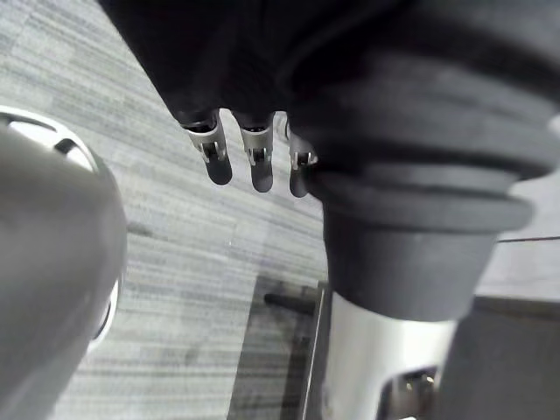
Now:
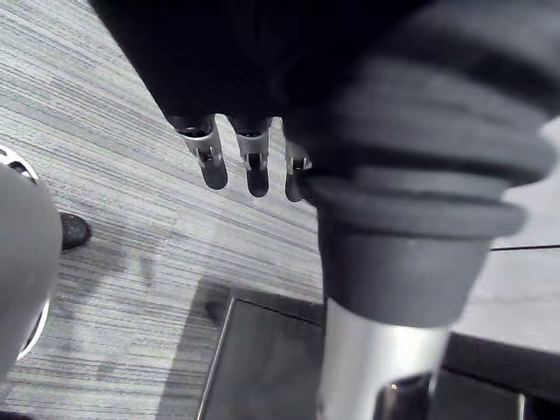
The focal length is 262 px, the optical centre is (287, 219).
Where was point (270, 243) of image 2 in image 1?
[309, 241]
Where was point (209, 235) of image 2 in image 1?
[262, 237]
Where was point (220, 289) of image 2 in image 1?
[274, 283]
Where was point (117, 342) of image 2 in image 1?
[198, 333]
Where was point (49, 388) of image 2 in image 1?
[147, 378]
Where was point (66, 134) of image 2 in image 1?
[144, 152]
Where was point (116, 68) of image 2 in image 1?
hidden
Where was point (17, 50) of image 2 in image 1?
[94, 74]
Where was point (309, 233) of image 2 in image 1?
hidden
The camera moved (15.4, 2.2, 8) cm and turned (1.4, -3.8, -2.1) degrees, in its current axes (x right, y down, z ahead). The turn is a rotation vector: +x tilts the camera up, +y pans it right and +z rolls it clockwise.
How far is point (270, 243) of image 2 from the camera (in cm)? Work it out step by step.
Match in image 1: (309, 241)
Lens distortion: small
Corrected for the turn = (309, 241) rotated by (-1.4, 3.8, 2.1) degrees = (326, 249)
Shift in x = 326 - 270 = 56 px
Pixels from centre = 326 - 287 = 39 px
Depth = (focal length × move right - pixels from centre × move ahead) / shift = (262 × 15.4 - 39 × 8) / 56 = (4034.8 - 312) / 56 = 3722.8 / 56 = 66.5 cm
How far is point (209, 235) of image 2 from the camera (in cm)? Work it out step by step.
Match in image 1: (262, 237)
Lens distortion: small
Corrected for the turn = (262, 237) rotated by (-1.4, 3.8, 2.1) degrees = (279, 243)
Shift in x = 279 - 209 = 70 px
Pixels from centre = 279 - 287 = -8 px
Depth = (focal length × move right - pixels from centre × move ahead) / shift = (262 × 15.4 - (-8) × 8) / 70 = (4034.8 - (-64)) / 70 = 4098.8 / 70 = 58.6 cm
